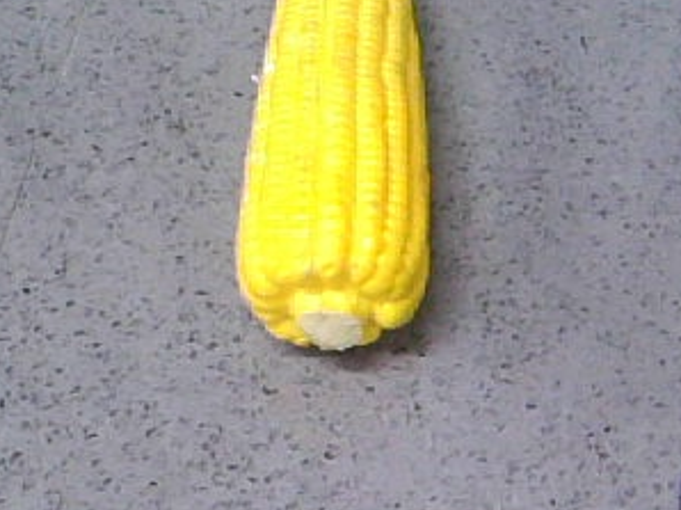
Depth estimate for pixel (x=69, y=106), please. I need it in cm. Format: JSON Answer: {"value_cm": 37.3}
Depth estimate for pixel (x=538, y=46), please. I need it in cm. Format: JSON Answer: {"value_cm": 39.0}
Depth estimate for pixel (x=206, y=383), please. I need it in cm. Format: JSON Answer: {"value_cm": 30.4}
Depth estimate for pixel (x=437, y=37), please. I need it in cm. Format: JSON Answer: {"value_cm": 39.4}
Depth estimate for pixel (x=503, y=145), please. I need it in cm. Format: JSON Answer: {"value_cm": 36.0}
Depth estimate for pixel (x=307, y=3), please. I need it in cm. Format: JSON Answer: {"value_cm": 33.9}
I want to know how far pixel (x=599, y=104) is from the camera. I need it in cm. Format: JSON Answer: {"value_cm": 37.2}
